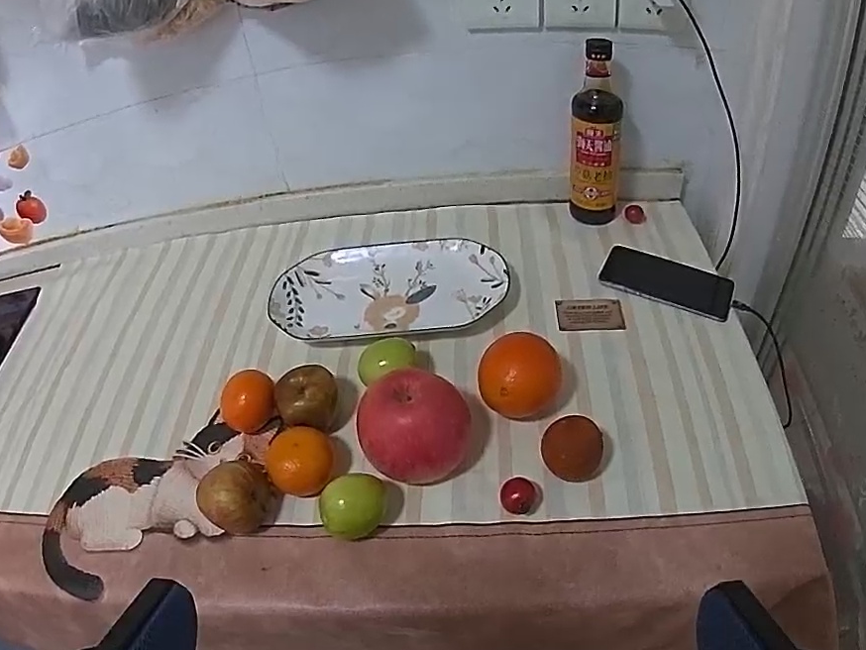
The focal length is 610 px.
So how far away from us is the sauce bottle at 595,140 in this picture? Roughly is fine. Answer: approx. 0.66 m
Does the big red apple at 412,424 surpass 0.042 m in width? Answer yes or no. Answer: yes
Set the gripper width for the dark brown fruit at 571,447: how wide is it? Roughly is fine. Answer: approx. 0.06 m
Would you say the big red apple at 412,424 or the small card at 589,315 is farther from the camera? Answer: the small card
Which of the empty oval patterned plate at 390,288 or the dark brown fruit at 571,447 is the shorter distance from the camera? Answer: the dark brown fruit
